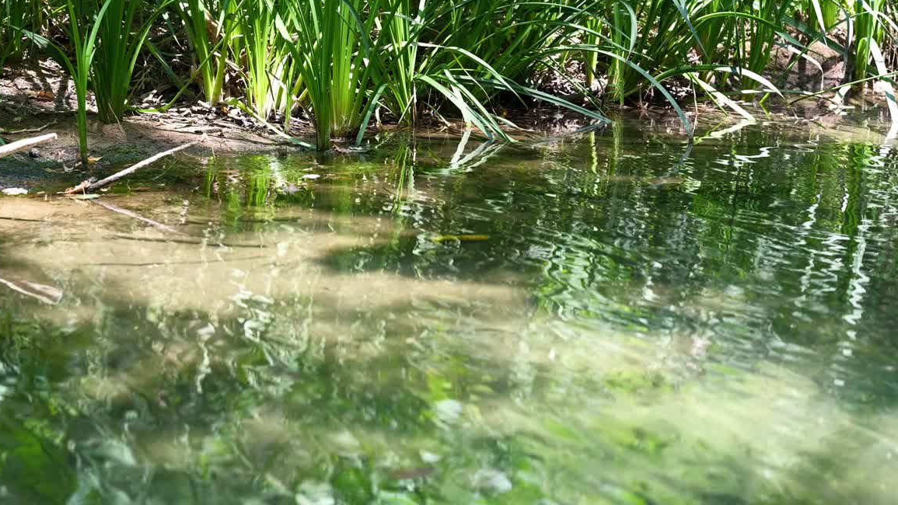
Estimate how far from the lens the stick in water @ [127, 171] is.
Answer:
2.33 meters.
